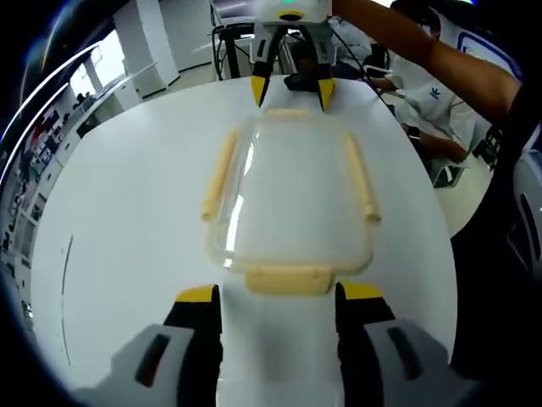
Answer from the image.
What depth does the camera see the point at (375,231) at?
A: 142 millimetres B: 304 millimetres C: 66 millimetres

A

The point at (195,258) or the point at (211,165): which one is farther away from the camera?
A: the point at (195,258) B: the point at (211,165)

B

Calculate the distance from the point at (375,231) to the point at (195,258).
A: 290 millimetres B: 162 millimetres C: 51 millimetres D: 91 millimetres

B

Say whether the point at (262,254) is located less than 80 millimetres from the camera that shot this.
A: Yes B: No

B

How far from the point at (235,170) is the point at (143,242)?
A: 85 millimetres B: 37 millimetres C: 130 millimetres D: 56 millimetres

C

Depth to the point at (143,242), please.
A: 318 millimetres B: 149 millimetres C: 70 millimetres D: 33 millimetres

B

